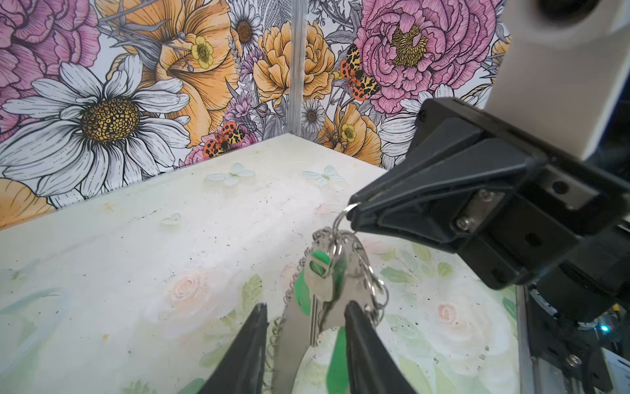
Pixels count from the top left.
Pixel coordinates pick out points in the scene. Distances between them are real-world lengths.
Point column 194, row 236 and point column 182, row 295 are 4 inches apart.
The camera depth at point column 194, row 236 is 15 inches.
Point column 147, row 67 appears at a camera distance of 19 inches.
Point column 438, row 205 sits 5 inches from the camera.
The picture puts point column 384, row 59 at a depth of 25 inches.
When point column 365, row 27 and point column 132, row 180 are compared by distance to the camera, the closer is point column 132, row 180.
